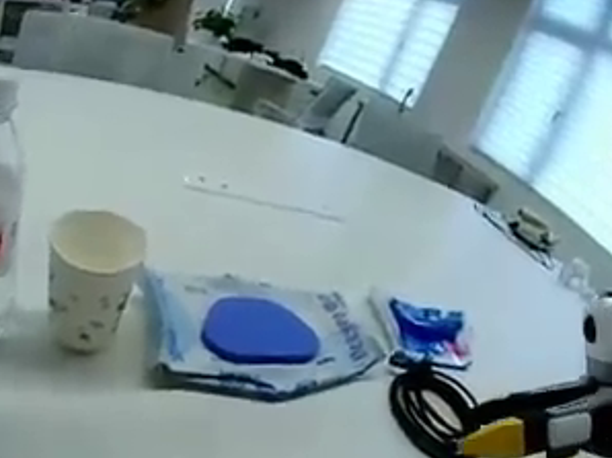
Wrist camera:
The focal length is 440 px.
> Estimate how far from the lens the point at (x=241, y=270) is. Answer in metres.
The camera is 0.446 meters from the point at (x=241, y=270).
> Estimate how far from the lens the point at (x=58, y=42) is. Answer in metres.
The camera is 0.943 meters from the point at (x=58, y=42).
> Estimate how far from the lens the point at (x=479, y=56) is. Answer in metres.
The camera is 3.078 meters from the point at (x=479, y=56).
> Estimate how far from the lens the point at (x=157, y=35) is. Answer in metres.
The camera is 1.092 meters from the point at (x=157, y=35).
